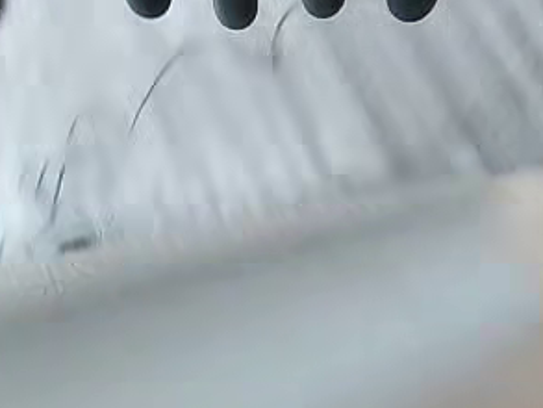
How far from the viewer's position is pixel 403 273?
8.34 inches

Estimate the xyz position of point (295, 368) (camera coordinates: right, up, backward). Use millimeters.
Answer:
(7, -50, -186)

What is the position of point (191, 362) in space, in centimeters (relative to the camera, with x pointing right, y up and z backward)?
(-2.4, -4.8, -18.1)

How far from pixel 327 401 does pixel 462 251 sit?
0.08 metres

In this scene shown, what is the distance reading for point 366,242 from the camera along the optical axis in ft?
0.72

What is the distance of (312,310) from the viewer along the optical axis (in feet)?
0.65

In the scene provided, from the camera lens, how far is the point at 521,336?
20.2cm

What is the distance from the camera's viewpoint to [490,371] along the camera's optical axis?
0.637 ft

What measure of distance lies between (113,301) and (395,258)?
0.327 ft

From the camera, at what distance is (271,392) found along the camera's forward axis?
0.18m

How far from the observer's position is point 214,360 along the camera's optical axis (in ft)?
0.60

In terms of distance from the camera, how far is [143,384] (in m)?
0.17

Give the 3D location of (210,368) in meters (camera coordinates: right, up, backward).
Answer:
(-0.019, -0.049, -0.181)

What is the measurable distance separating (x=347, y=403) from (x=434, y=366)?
0.103 ft

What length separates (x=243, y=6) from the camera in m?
0.14
